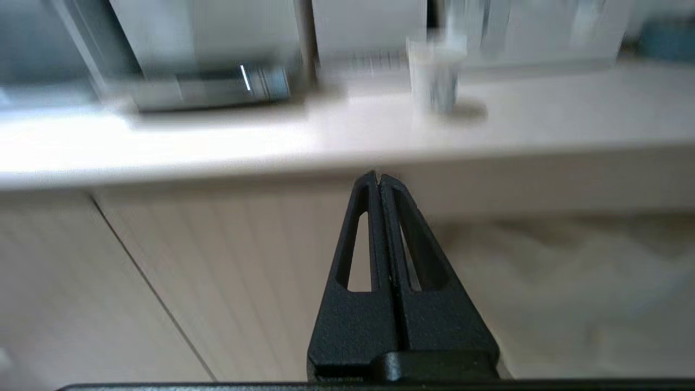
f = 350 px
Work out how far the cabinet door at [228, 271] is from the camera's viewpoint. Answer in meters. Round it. That's 0.54 meters.
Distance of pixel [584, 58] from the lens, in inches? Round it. It's about 23 inches away.
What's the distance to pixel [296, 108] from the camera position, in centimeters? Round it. Pixel [296, 108] sits about 55 centimeters away.
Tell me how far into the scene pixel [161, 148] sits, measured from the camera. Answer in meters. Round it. 0.49 meters, roughly.
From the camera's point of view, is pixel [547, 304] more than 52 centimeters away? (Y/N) Y
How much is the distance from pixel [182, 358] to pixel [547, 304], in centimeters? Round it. Around 74 centimeters, point to point.
